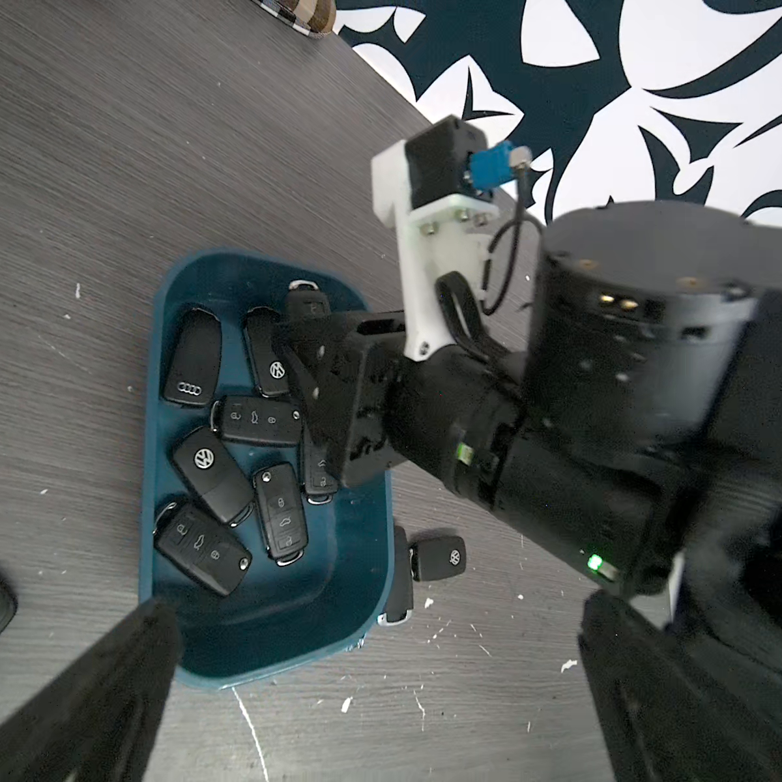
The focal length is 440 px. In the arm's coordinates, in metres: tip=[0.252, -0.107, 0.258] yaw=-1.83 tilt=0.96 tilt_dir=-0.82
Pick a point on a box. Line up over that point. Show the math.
Box: at (278, 630)
Where the gripper would land: (146, 559)
Offset right in the picture ≈ 0.082 m
Offset up in the picture ≈ -0.044 m
Picture right, in the arm's axes = (cos(yaw), sin(yaw)) = (cos(-1.83), sin(-1.83)) = (-0.256, -0.967)
Picture up, in the arm's axes = (-sin(yaw), cos(yaw)) = (0.967, -0.256)
Move = offset right * picture right + offset up * picture up = 0.082 * (-0.256, -0.967) + (-0.044) * (0.967, -0.256) = (-0.064, -0.068) m
Target = tip + move = (0.252, -0.107) + (-0.064, -0.068) = (0.188, -0.175) m
Length of the move = sqrt((-0.064)^2 + (-0.068)^2) = 0.093 m
Lined up to begin with (within 0.02 m)? 0.093 >= 0.02, so no
